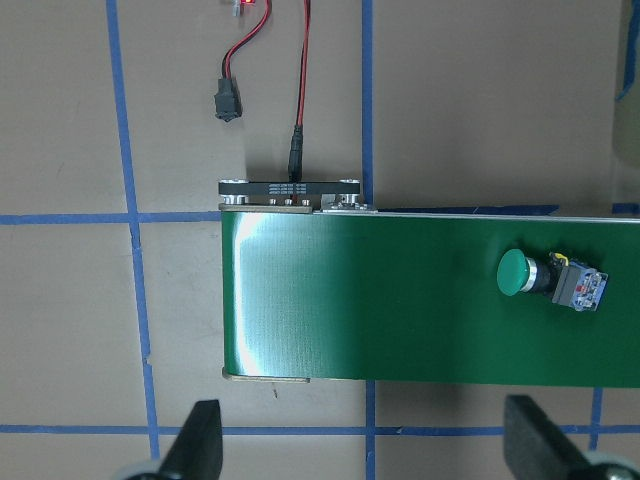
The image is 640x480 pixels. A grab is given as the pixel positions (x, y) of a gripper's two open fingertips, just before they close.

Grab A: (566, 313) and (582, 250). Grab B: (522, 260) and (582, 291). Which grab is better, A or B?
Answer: A

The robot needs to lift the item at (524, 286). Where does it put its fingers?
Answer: [[541, 310], [559, 240]]

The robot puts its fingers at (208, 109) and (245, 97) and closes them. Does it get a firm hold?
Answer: Yes

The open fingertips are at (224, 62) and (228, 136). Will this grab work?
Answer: Yes

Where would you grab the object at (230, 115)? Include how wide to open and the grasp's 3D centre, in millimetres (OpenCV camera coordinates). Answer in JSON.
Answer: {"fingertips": [[206, 100], [250, 98]], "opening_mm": 43, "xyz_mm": [-90, -137, 447]}

